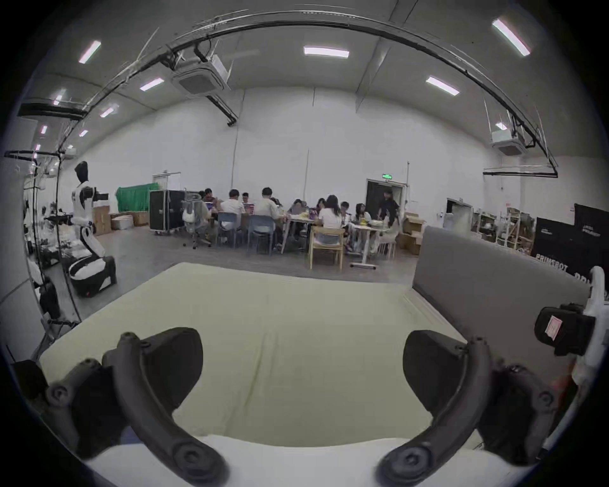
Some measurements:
Would you say point (253, 185) is behind point (334, 214), depth-wise, from the camera's view?
1: Yes 2: No
1
Identify the one closer to the camera: point (310, 270) or point (210, 235).
1: point (210, 235) 2: point (310, 270)
2
How far back from the lens is point (417, 159)?
1: 5.38 m 2: 8.76 m
1
Is it the case that point (383, 348) lies farther from the camera than point (276, 239)?
1: Yes 2: No
2
Give me the direct distance from point (334, 214) to point (383, 348).
1: 0.79 m 2: 1.38 m 3: 2.39 m 4: 4.15 m
3
Point (417, 159) and point (210, 235): distance?
1: 7.21 m 2: 13.17 m
1
